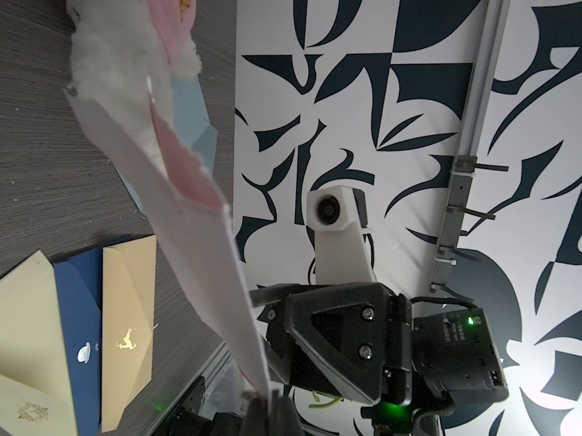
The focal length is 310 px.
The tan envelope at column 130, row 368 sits 0.38 m from the camera.
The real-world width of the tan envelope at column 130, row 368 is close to 0.06 m.
